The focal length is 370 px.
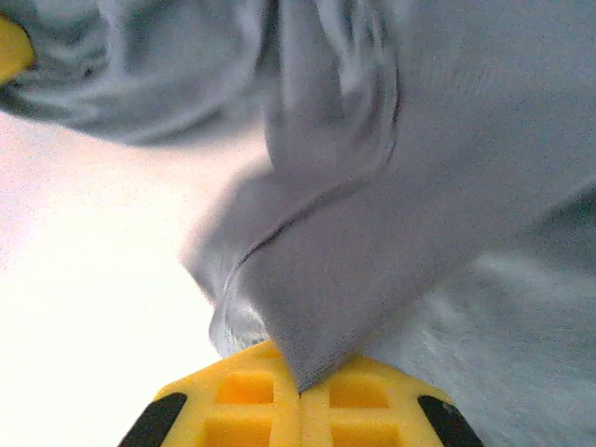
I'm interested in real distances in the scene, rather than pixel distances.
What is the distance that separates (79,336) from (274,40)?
0.780ft

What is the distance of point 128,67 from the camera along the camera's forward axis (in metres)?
0.21

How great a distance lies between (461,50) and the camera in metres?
0.17

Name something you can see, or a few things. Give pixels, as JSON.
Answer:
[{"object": "t-shirt", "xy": [419, 186]}]

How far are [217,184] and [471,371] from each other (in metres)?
0.17

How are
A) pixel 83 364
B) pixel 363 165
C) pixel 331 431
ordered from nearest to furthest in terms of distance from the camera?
1. pixel 331 431
2. pixel 363 165
3. pixel 83 364

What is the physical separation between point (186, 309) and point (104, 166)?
11.1 centimetres

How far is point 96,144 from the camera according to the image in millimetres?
245

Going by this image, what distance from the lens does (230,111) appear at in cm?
21.4

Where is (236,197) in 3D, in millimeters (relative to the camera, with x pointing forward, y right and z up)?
(212, -35, 15)

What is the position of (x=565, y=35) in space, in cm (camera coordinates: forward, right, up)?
(15.9, 11.8, 8.2)

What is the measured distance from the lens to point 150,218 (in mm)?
235

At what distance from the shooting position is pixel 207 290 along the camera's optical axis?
0.22 metres

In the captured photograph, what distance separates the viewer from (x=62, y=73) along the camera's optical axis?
0.22m

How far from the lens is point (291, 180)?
0.638 ft

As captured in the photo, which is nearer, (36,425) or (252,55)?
(252,55)

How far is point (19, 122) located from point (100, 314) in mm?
153

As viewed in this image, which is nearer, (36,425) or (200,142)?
(200,142)
